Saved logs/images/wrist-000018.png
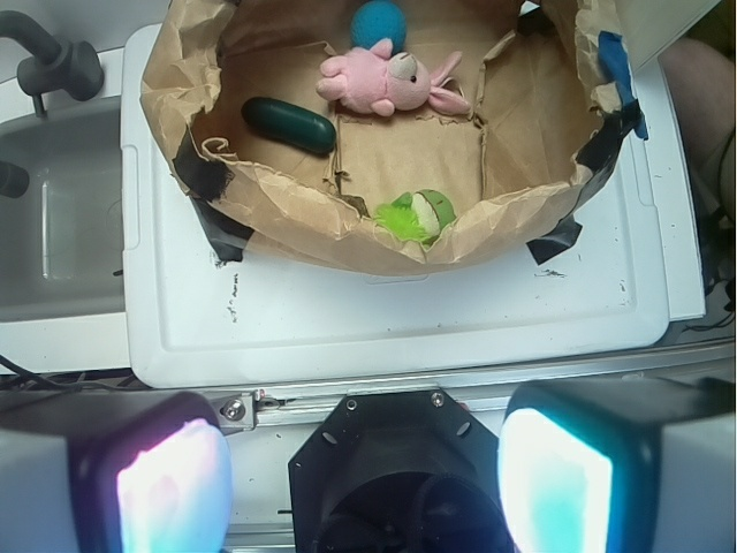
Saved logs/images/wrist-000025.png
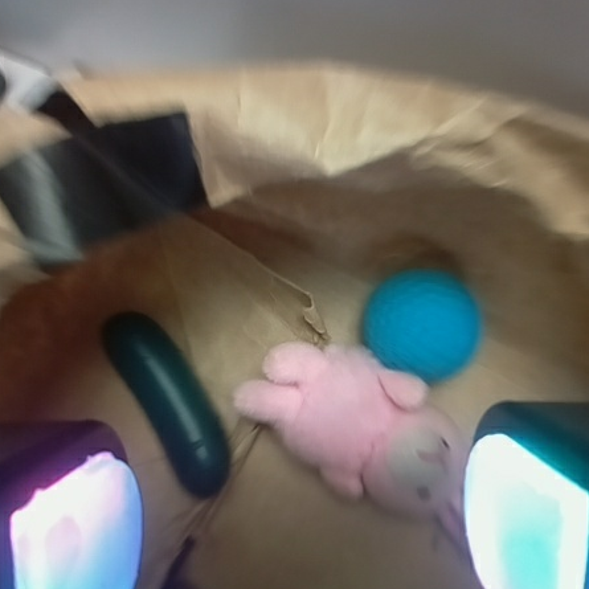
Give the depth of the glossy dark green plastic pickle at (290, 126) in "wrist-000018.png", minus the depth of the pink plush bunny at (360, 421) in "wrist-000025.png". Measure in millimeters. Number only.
129
